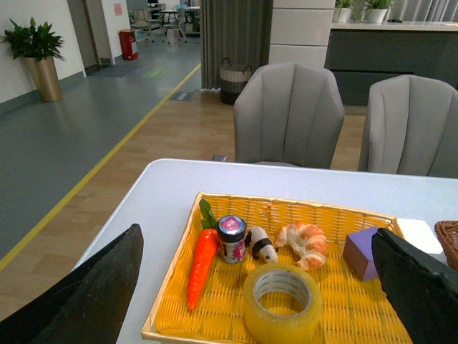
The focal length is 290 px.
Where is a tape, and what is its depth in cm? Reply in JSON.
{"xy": [269, 327], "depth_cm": 36.1}
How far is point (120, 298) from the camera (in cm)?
8.4
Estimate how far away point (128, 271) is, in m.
0.09
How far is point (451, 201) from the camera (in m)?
0.69
